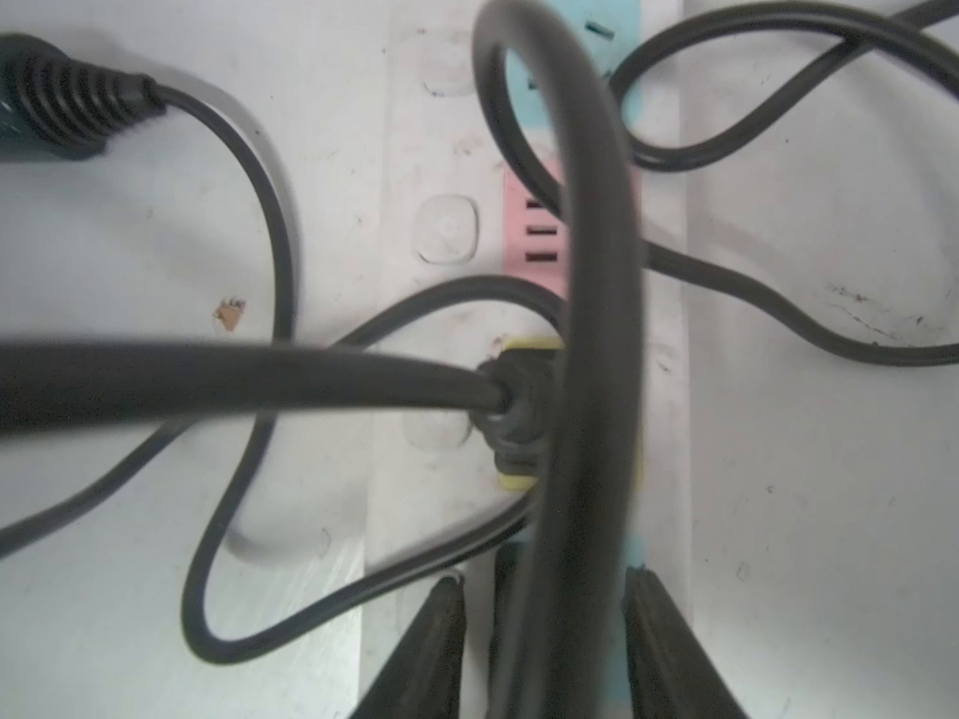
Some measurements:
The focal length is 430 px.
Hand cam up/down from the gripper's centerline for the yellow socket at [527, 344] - up
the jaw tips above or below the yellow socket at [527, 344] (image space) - below
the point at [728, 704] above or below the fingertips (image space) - below
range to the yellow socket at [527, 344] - 0.11 m
